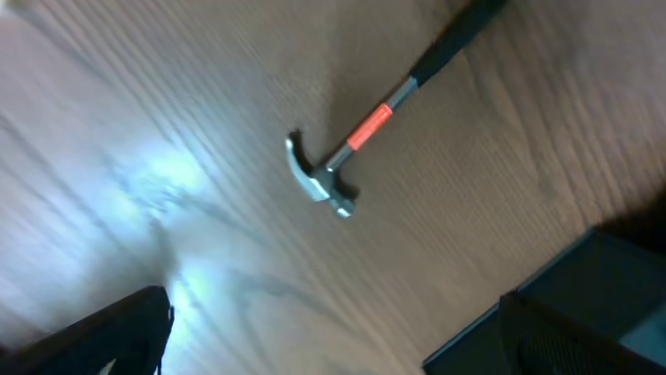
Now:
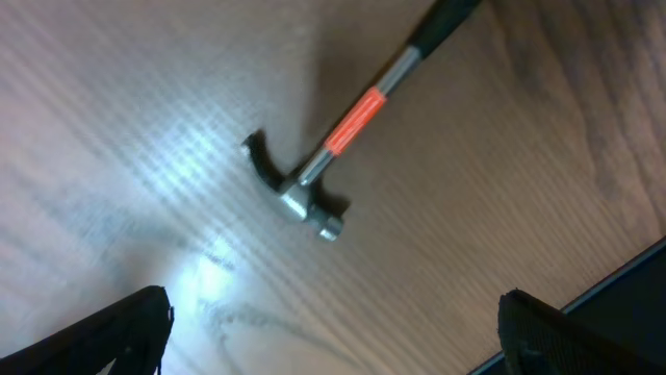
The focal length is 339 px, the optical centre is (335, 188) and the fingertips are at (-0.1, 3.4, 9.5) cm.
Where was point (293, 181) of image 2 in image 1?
[321, 169]
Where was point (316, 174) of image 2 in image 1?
[339, 164]
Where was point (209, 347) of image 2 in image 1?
[232, 312]
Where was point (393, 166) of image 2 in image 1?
[394, 163]
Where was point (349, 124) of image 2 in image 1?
[366, 128]
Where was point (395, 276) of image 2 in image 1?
[391, 253]
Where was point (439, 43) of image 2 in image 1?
[430, 76]
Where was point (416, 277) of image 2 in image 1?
[407, 256]
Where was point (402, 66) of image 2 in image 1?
[404, 90]
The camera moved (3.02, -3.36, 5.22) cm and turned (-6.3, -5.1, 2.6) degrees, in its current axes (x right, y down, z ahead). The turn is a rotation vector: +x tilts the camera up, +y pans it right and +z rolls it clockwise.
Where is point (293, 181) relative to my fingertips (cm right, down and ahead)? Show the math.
Match in image 1: (321, 169)
Lens distortion: small
Corrected for the turn = (321, 169) rotated by (6.3, 5.1, -2.6) degrees = (350, 131)
Disparity in x = 350 − 293 = 57 px
Pixels from centre = 350 − 335 = 15 px
Depth = (focal length × move right − pixels from centre × move ahead) / disparity = (339 × 3.02 − 15 × 5.22) / 57 = (1023.78 − 78.3) / 57 = 945.48 / 57 = 16.6 cm
Right of the camera = (x − centre x) × depth / focal length = (293 − 335) × 16.6 / 339 = -2.1 cm
Down from the camera = (y − centre y) × depth / focal length = (181 − 188) × 16.6 / 339 = -0.3 cm
Offset = (right, down, depth) − fingertips = (-2.1, -0.3, 16.6) − (-0.1, 3.4, 9.5) = (-2.0, -3.7, 7.1) cm
Would the fingertips close on that exact spot? no
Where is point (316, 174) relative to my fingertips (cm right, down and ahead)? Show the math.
Match in image 1: (339, 164)
Lens distortion: small
Corrected for the turn = (339, 164) rotated by (6.3, 5.1, -2.6) degrees = (368, 125)
Disparity in x = 368 − 316 = 52 px
Pixels from centre = 368 − 335 = 33 px
Depth = (focal length × move right − pixels from centre × move ahead) / disparity = (339 × 3.02 − 33 × 5.22) / 52 = (1023.78 − 172.26) / 52 = 851.52 / 52 = 16.4 cm
Right of the camera = (x − centre x) × depth / focal length = (316 − 335) × 16.4 / 339 = -0.9 cm
Down from the camera = (y − centre y) × depth / focal length = (174 − 188) × 16.4 / 339 = -0.7 cm
Offset = (right, down, depth) − fingertips = (-0.9, -0.7, 16.4) − (-0.1, 3.4, 9.5) = (-0.8, -4.1, 6.9) cm
Would the fingertips close on that exact spot? no
